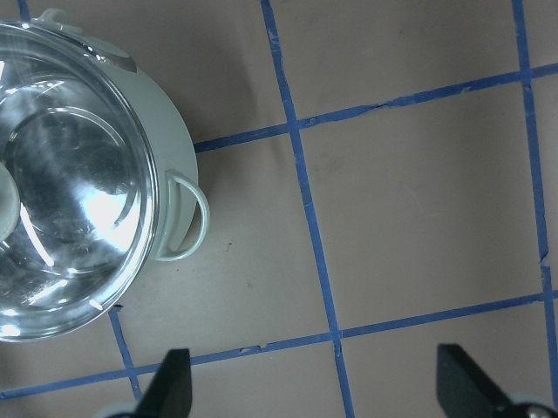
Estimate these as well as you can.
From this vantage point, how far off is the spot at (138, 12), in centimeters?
Its depth is about 40.0 cm.
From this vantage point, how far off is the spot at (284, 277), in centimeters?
Its depth is about 44.6 cm.
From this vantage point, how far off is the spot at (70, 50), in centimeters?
Its depth is about 29.1 cm.
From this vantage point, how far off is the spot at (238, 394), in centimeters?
Its depth is about 47.5 cm.
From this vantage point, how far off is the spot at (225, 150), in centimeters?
Its depth is about 42.2 cm.
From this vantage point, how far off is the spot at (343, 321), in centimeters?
Its depth is about 45.3 cm.
